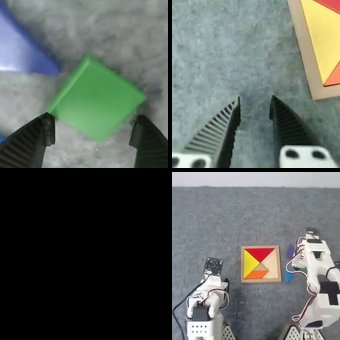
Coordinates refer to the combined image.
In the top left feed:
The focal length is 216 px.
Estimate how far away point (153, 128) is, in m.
0.105
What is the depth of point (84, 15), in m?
0.097
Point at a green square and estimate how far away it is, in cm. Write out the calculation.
Pixel: (99, 98)
Edge pixels: (65, 81), (124, 121)
Apparent span = √((124 − 65)² + (121 − 81)²) = 71 px
Actual span ≈ 3.7 cm
Depth = focal length × actual span ÷ apparent span = 216 × 3.7 ÷ 71 = 11.3 cm
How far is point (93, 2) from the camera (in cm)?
9.4
